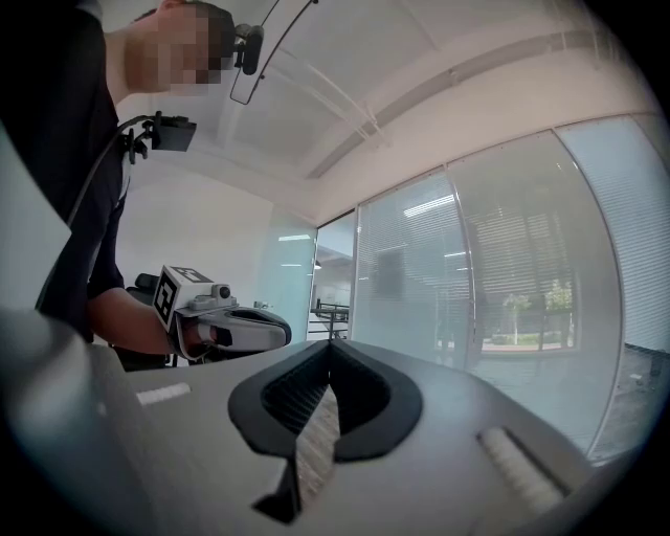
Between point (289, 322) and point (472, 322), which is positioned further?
point (289, 322)

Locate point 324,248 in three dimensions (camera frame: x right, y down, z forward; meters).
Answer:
(-0.138, -0.230, 2.436)

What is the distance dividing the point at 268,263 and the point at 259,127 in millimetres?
1876

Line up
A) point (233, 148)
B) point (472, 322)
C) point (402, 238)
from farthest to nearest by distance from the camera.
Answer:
point (233, 148)
point (402, 238)
point (472, 322)

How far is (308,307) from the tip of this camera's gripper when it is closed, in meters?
2.136

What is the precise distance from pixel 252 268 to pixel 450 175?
209.5 centimetres

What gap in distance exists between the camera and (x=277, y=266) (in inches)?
74.68

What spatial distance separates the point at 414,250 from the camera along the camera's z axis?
1184mm

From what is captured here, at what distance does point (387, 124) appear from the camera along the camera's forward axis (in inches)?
63.91

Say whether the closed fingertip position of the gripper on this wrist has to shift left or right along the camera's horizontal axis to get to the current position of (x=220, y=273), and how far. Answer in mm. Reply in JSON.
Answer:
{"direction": "left", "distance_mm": 1145}

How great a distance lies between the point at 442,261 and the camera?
1000mm

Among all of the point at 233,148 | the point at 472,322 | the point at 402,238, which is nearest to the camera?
the point at 472,322

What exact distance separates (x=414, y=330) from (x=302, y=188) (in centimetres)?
252.5

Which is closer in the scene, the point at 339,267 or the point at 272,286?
the point at 272,286

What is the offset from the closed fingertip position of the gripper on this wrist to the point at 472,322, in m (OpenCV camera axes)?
(0.859, 0.310, 0.644)

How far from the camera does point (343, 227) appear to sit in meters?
2.193

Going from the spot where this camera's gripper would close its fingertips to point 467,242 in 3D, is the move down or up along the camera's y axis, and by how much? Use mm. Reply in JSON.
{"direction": "up", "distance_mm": 194}

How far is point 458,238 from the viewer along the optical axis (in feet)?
3.062

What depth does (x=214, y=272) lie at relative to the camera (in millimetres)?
1389

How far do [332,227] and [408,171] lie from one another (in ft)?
4.118

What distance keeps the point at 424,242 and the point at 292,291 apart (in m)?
1.603

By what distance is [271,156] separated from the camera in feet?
6.969

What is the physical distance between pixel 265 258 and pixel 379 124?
227.5cm

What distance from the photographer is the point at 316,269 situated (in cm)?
246.0

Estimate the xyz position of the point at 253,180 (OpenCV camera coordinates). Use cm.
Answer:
(-113.7, -119.4, 200.0)

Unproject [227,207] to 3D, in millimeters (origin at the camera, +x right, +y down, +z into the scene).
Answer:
(-1169, -619, 1526)
